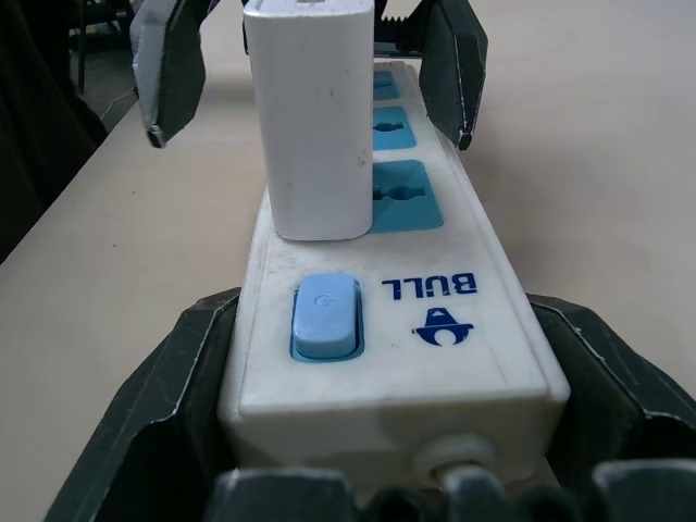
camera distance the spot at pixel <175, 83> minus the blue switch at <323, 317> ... 2.5 centimeters
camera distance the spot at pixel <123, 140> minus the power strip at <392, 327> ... 15.8 centimeters
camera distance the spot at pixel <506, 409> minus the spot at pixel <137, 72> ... -2.8 centimeters
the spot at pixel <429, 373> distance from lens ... 6.7 centimeters
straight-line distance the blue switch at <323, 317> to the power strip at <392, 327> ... 1.2 centimeters
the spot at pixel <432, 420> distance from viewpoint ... 6.5 centimeters
